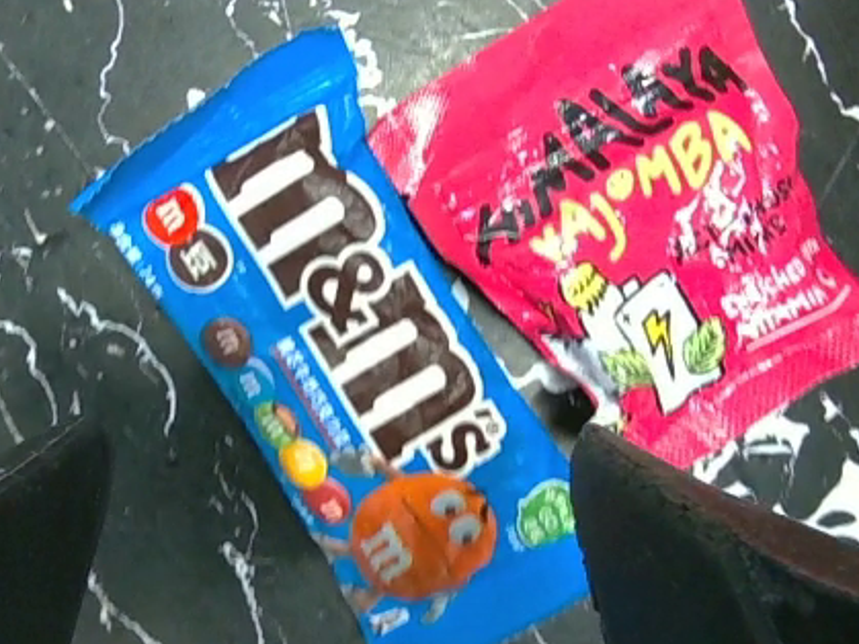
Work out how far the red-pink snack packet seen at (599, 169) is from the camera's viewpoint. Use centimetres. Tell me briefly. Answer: Roughly 17.3 cm.
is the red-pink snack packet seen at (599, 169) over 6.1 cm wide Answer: yes
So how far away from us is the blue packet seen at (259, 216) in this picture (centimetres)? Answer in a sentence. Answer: The camera is 16.2 cm from the blue packet seen at (259, 216).
